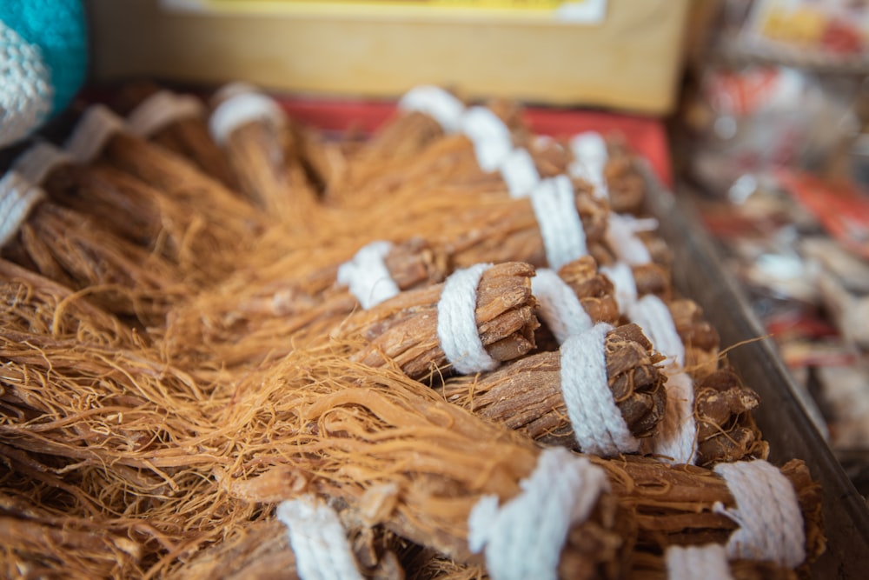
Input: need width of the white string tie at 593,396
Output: Around 1.4 cm.
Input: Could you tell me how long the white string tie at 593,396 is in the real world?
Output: Around 3.6 cm.
